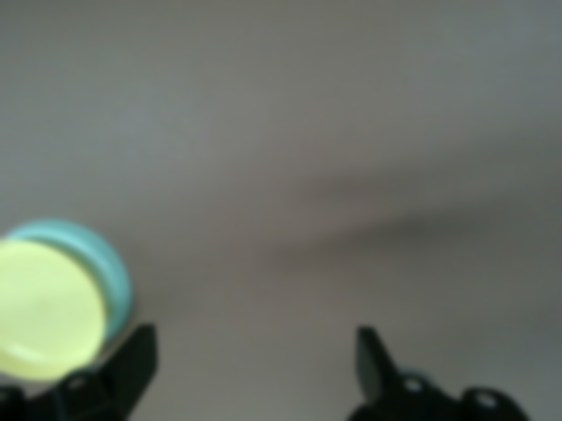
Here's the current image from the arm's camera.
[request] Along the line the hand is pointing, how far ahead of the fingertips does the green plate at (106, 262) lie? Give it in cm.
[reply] 24.4
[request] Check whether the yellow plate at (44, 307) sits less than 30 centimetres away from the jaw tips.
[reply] Nope
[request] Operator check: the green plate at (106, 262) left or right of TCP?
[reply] left
